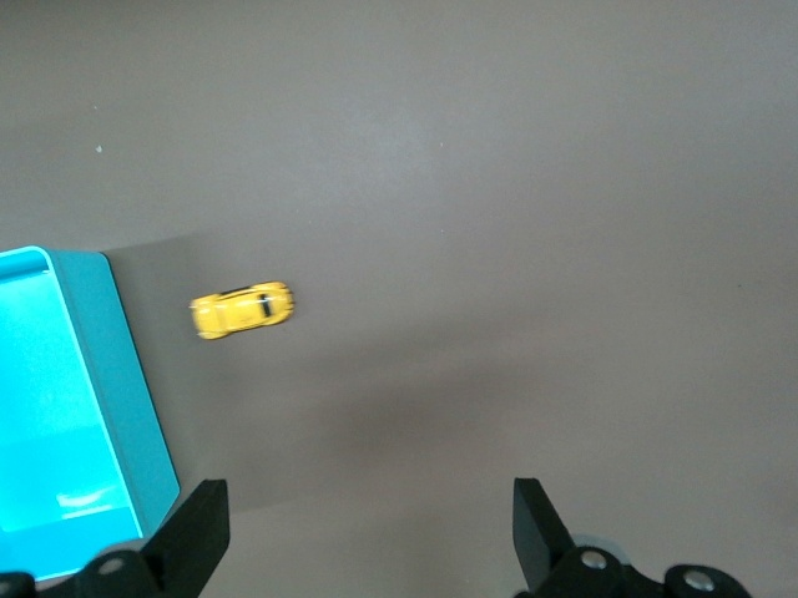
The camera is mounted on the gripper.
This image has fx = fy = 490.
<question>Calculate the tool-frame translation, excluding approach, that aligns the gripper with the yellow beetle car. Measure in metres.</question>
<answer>Shift 0.144 m to the left and 0.029 m up.</answer>
